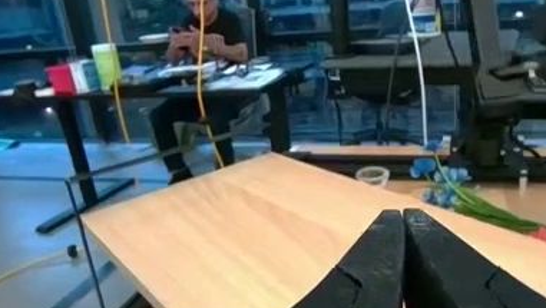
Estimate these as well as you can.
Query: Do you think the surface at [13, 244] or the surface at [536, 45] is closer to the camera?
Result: surface at [536, 45]
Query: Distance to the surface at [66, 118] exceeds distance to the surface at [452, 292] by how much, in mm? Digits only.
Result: 2830
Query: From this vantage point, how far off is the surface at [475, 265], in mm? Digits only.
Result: 70
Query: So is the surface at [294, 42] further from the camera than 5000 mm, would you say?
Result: no
